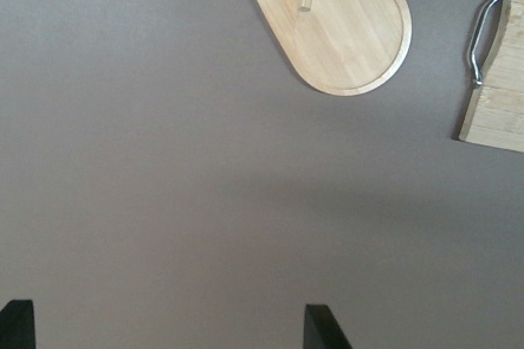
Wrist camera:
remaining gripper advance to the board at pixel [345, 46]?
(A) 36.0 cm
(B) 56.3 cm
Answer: A
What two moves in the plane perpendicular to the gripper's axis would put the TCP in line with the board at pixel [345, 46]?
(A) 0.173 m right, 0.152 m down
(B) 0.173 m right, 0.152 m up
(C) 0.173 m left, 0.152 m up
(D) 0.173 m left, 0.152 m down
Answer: B
